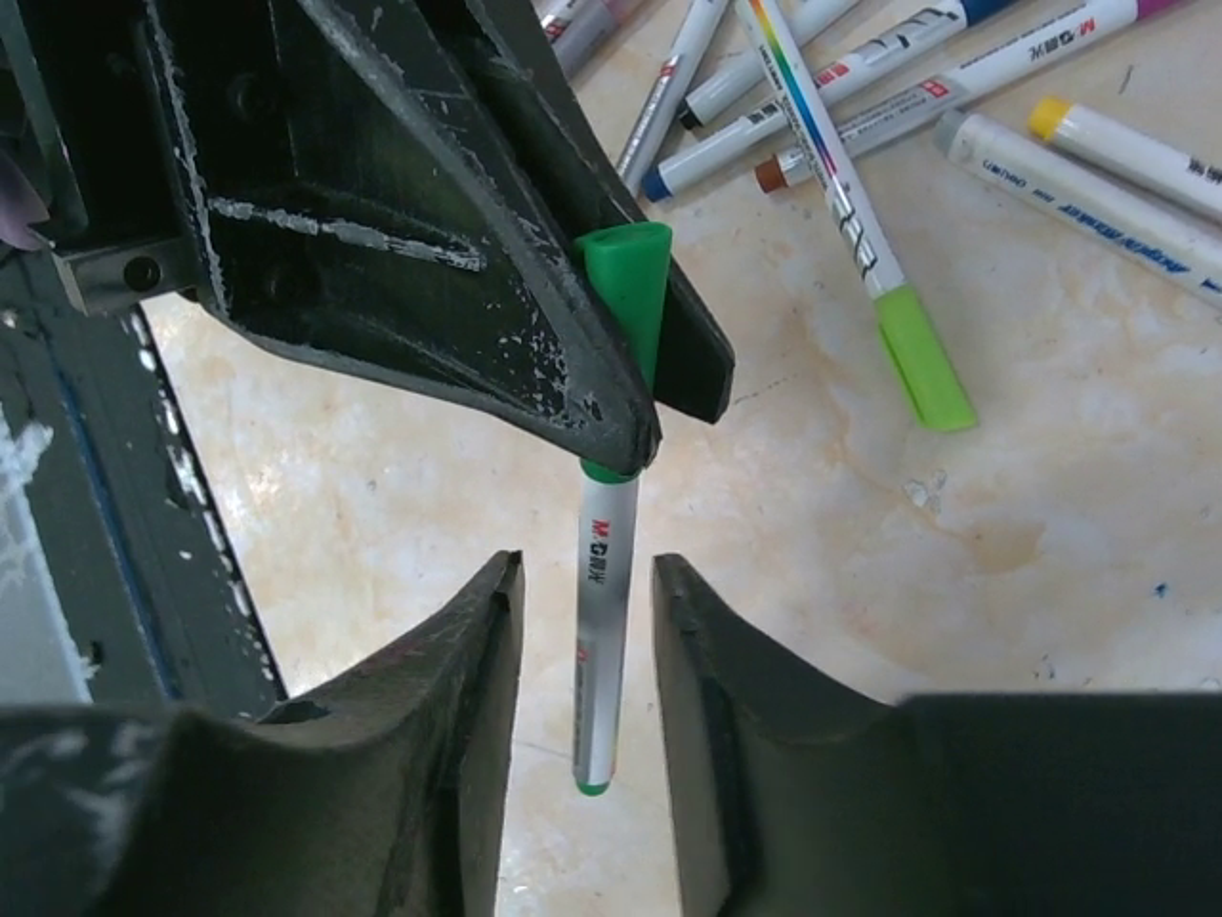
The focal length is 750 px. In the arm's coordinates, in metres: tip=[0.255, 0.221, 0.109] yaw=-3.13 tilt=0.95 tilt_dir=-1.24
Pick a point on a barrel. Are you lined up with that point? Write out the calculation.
Barrel: pixel (600, 650)
Where the gripper would land if it went straight down: (718, 531)
Offset right in the image: about 0.006 m (as if seen from straight overhead; perspective puts the point's pixel left of the landing spot)
Offset up in the image: about -0.014 m
Image right, in the arm's axes = (cos(yaw), sin(yaw)) = (cos(-3.13), sin(-3.13)) = (-1.000, -0.012)
Image up, in the arm's axes = (-sin(yaw), cos(yaw)) = (0.012, -1.000)
Move = offset right * image right + offset up * image up = 0.006 * (-1.000, -0.012) + (-0.014) * (0.012, -1.000) = (-0.006, 0.014) m
New position = tip + move = (0.255, 0.221) + (-0.006, 0.014) = (0.249, 0.235) m
Length of the move = sqrt((-0.006)^2 + 0.014^2) = 0.015 m
Lined up (within 0.02 m)? 0.015 < 0.02, so yes
